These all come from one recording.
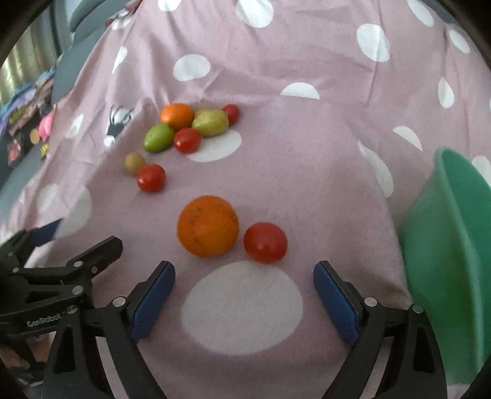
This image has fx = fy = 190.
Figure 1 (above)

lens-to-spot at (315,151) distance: 18.4 cm
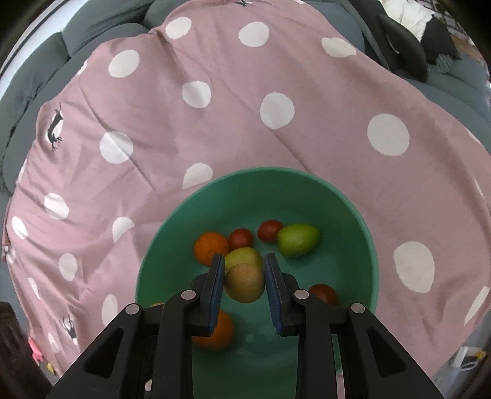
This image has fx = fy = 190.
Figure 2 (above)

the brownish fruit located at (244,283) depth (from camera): 10.3 cm
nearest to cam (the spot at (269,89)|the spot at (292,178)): the spot at (292,178)
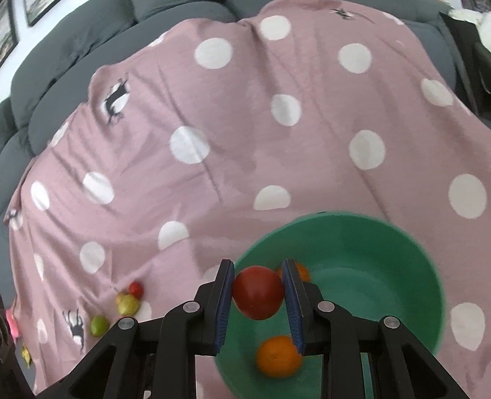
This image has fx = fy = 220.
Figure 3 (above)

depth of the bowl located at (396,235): 17.2 cm
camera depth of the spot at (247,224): 36.1 cm
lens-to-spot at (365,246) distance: 21.3 cm
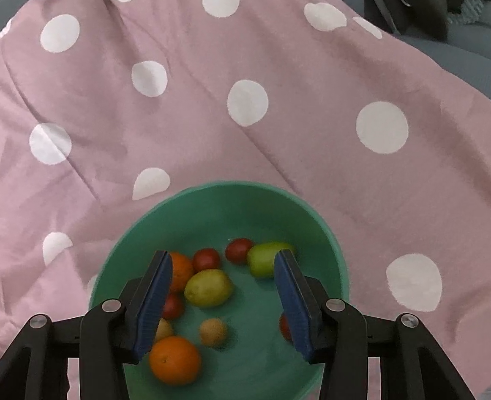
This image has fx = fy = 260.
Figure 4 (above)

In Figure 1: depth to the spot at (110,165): 17.8 cm
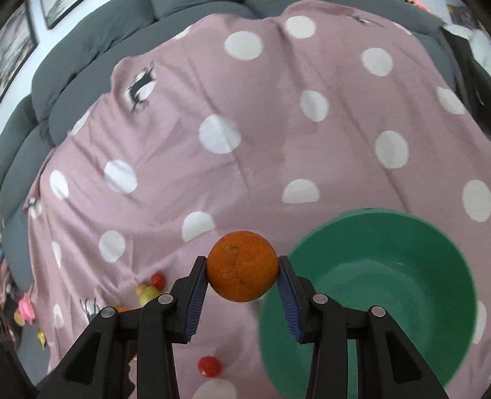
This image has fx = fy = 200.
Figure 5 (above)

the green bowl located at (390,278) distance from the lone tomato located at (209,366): 23.4 cm
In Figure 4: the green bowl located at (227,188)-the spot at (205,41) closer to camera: the green bowl located at (227,188)
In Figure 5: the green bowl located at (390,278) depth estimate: 17.9 cm
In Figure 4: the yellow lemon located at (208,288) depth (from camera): 21.7 cm
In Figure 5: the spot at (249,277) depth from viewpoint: 9.5 cm
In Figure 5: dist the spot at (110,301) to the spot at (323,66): 62.6 cm
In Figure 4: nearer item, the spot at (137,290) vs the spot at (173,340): the spot at (137,290)
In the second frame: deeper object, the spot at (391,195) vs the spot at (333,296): the spot at (391,195)
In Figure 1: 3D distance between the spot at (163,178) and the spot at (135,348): 15.2 cm
